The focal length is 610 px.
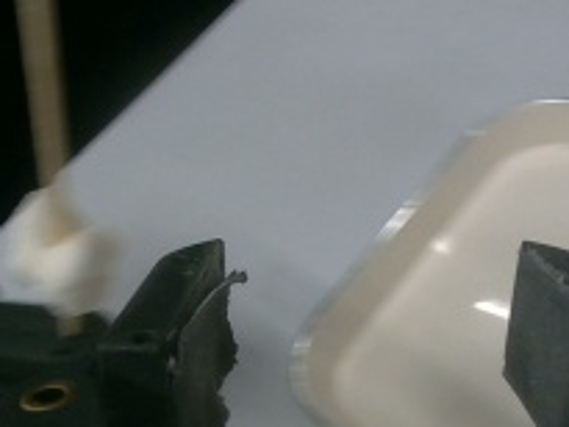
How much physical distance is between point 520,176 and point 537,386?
6.26 inches

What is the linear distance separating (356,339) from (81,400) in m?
0.165

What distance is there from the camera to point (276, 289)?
264 mm

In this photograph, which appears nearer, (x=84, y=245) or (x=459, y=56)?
(x=84, y=245)

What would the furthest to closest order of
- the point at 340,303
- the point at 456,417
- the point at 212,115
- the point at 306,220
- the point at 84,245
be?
the point at 212,115, the point at 306,220, the point at 340,303, the point at 456,417, the point at 84,245

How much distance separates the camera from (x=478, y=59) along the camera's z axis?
11.78 inches

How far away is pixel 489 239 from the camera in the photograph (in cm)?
22.2

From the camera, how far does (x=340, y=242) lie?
263 mm

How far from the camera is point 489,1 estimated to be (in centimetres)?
32.9

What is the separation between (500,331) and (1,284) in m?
0.328

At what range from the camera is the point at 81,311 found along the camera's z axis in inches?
6.00

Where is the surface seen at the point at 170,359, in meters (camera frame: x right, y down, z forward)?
(-0.014, 0.017, 0.072)

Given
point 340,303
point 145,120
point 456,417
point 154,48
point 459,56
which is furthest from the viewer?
point 154,48

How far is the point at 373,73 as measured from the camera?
1.115ft

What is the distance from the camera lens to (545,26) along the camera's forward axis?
0.291 m

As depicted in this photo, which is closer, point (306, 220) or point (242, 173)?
point (306, 220)

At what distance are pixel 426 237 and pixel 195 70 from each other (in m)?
0.289

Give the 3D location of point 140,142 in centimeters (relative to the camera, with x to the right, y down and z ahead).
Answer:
(-10.1, -4.9, 43.4)

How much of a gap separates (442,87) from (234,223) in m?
0.125

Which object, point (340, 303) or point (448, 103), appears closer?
point (340, 303)

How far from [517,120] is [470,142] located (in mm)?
20

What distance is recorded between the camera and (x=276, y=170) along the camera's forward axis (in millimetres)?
325

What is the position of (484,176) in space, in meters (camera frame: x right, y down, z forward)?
(0.080, -0.015, 0.241)
